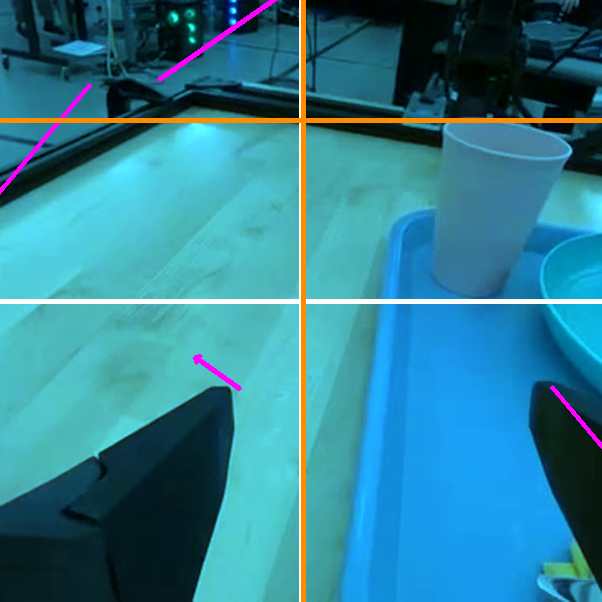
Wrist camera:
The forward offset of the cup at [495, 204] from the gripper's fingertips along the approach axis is 26 centimetres.
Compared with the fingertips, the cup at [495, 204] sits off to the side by 10 centimetres right.
